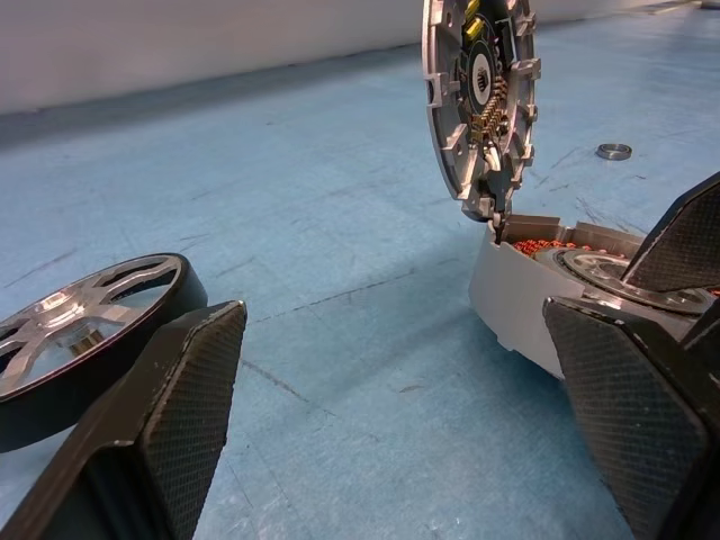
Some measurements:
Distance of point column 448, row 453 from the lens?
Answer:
About 12.8cm
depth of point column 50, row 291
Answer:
About 21.1cm
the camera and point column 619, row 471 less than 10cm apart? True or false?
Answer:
True
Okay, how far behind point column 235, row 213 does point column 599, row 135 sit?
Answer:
About 7.6cm
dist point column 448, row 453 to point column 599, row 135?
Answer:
About 30.5cm
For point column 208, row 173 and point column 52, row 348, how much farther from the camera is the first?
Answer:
About 17.1cm
